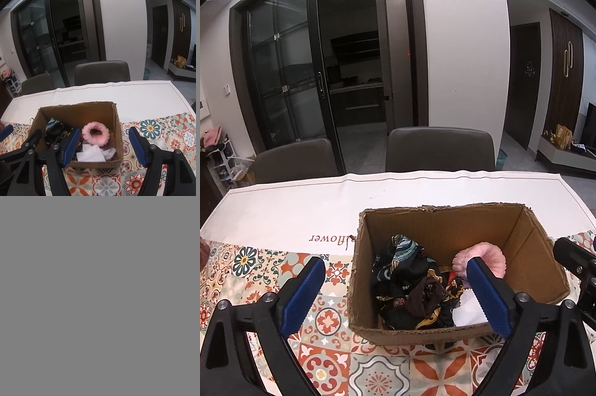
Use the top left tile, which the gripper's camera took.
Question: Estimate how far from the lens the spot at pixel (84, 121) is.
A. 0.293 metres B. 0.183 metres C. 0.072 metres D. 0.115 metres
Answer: A

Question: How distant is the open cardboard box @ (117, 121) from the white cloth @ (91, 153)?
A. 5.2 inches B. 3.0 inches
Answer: A

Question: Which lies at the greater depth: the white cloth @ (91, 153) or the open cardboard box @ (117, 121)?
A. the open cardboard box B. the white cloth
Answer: B

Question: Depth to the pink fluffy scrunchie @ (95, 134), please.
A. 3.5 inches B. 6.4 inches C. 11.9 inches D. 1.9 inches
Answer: C

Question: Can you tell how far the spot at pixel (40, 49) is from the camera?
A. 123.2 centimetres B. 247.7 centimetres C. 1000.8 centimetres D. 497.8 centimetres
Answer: A

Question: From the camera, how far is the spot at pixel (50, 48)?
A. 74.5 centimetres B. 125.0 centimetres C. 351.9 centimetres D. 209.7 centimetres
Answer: B

